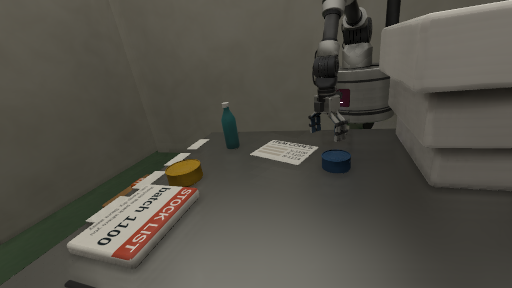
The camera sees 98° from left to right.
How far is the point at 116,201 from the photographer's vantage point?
0.763 metres

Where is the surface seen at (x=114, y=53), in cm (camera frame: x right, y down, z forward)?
(-190.8, -122.0, 299.4)

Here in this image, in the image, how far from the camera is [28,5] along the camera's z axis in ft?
7.074

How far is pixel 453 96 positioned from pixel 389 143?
465 millimetres

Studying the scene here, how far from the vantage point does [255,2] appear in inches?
91.43

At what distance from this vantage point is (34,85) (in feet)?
7.213

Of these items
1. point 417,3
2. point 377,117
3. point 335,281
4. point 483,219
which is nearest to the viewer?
point 335,281

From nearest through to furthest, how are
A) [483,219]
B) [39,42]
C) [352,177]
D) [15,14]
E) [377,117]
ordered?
[483,219] → [352,177] → [377,117] → [15,14] → [39,42]

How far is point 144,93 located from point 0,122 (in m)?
1.522

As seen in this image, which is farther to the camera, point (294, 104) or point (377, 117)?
point (294, 104)

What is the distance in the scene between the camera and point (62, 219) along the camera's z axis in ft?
7.269

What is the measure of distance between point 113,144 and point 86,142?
34.4cm

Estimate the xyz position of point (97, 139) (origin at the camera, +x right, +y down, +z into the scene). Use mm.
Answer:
(-1984, -56, 2779)

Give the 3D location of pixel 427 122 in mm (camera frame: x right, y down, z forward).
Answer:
(389, -49, 504)

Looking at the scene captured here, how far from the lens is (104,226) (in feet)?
1.952

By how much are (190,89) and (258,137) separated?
2128 mm

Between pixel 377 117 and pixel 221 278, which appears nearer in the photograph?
pixel 221 278

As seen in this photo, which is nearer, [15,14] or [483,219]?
[483,219]

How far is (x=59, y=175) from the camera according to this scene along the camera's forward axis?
2.397 meters

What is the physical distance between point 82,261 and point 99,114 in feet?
9.272

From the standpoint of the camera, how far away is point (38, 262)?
554mm

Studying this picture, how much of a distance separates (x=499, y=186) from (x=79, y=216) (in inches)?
116.94

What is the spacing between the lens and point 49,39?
91.10 inches
